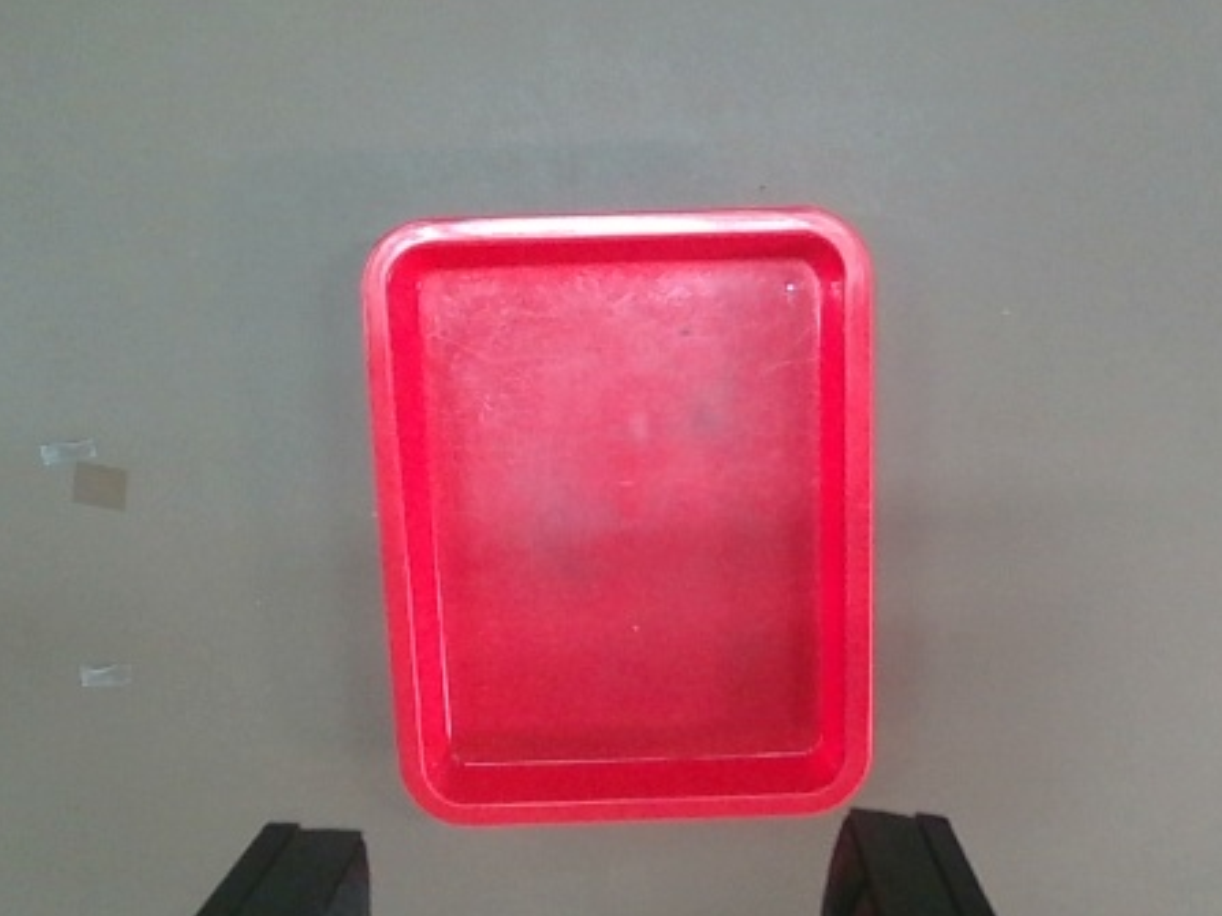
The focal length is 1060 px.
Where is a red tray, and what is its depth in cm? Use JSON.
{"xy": [621, 403], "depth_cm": 58.3}
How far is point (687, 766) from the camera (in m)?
0.61
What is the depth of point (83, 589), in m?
0.60
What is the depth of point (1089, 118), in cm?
56.0
